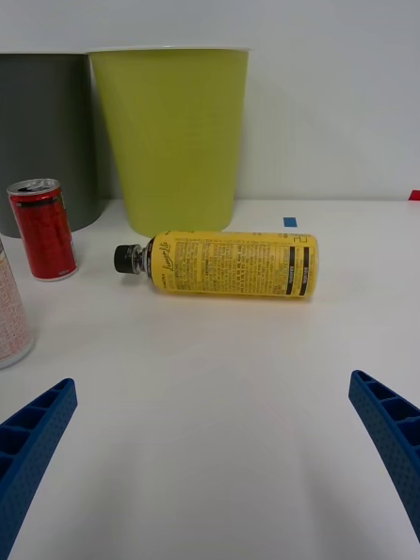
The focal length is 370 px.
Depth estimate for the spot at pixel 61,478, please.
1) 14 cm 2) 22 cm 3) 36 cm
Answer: 2) 22 cm
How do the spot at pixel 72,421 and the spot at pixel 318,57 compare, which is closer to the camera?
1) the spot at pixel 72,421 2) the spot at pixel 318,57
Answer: 1) the spot at pixel 72,421
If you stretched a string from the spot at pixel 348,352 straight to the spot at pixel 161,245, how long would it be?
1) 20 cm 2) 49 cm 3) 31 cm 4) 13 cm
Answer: 1) 20 cm
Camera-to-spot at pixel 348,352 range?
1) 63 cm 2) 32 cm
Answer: 2) 32 cm
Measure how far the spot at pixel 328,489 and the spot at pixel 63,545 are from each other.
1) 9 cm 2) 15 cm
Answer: 2) 15 cm
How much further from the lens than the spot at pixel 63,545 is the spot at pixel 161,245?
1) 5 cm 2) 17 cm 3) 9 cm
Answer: 2) 17 cm
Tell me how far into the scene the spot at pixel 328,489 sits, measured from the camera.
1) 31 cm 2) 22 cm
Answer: 2) 22 cm
